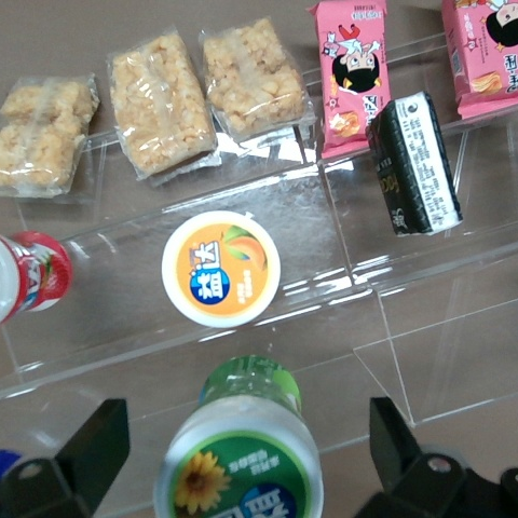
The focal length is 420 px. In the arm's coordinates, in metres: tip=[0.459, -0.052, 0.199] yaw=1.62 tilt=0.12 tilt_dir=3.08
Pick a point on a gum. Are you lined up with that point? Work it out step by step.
Gum: pixel (240, 460)
Going straight down, the gripper lands at: (252, 402)
Gap right in the picture ≈ -0.002 m
Gap up in the picture ≈ -0.010 m
Picture right, in the arm's axes = (cos(yaw), sin(yaw)) = (cos(1.62), sin(1.62)) = (-0.049, 0.999)
Picture up, in the arm's axes = (-sin(yaw), cos(yaw)) = (-0.999, -0.049)
Move = gap right * picture right + gap up * picture up = -0.002 * (-0.049, 0.999) + (-0.010) * (-0.999, -0.049) = (0.010, -0.002) m
Goal = tip + move = (0.459, -0.052) + (0.010, -0.002) = (0.469, -0.054) m
Distance to move = sqrt(0.010^2 + (-0.002)^2) = 0.010 m
Lined up (within 0.02 m)? 0.010 < 0.02, so yes
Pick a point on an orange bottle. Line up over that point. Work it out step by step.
Orange bottle: pixel (221, 268)
Going straight down, the gripper lands at: (252, 402)
Gap right in the picture ≈ -0.015 m
Gap up in the picture ≈ 0.049 m
Picture right, in the arm's axes = (cos(yaw), sin(yaw)) = (cos(1.62), sin(1.62)) = (-0.049, 0.999)
Picture up, in the arm's axes = (-sin(yaw), cos(yaw)) = (-0.999, -0.049)
Move = gap right * picture right + gap up * picture up = -0.015 * (-0.049, 0.999) + 0.049 * (-0.999, -0.049) = (-0.048, -0.017) m
Goal = tip + move = (0.459, -0.052) + (-0.048, -0.017) = (0.411, -0.069) m
Distance to move = sqrt((-0.048)^2 + (-0.017)^2) = 0.051 m
Already lined up (within 0.02 m)? 0.051 >= 0.02, so no
